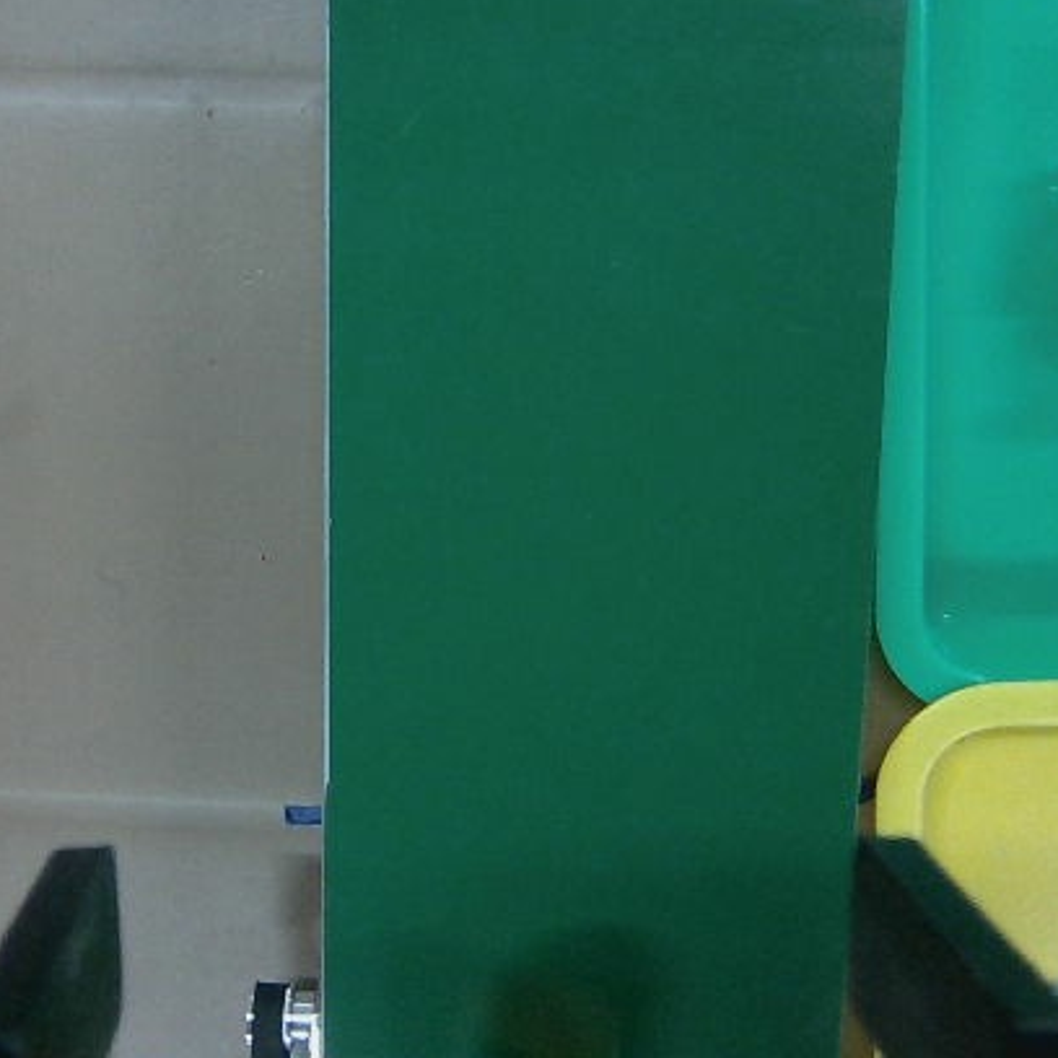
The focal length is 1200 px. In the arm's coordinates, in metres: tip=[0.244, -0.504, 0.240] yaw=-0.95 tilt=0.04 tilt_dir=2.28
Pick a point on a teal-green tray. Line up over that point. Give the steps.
Teal-green tray: at (1043, 486)
Spot straight below the gripper: (461, 592)
Offset right in the picture ≈ 0.188 m
Offset up in the picture ≈ 0.018 m
Picture right, in the arm's axes = (cos(yaw), sin(yaw)) = (cos(-0.95), sin(-0.95)) = (0.582, -0.813)
Picture up, in the arm's axes = (-sin(yaw), cos(yaw)) = (0.813, 0.582)
Move = offset right × picture right + offset up × picture up = 0.188 × (0.582, -0.813) + 0.018 × (0.813, 0.582) = (0.124, -0.142) m
New position = tip + move = (0.244, -0.504) + (0.124, -0.142) = (0.368, -0.646) m
Distance to move = √(0.124² + (-0.142)²) = 0.189 m
Lined up to begin with (within 0.02 m)? 0.189 ≥ 0.02, so no
